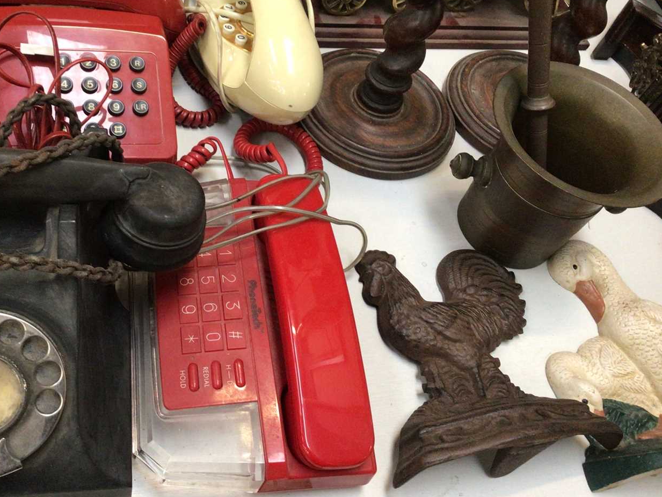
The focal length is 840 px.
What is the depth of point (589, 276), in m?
0.621
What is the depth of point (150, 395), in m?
0.498
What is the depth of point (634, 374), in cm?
56.9
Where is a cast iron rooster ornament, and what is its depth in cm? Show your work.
Pixel: (466, 366)
Opposite edges: (377, 250), (529, 458)
Size in the image = √((529 − 377)² + (458 − 250)²) = 258 px
Physical size ≈ 17.0 cm
Distance = focal length × physical size ÷ size in the image = 840 × 17.0 ÷ 258 = 55.3 cm
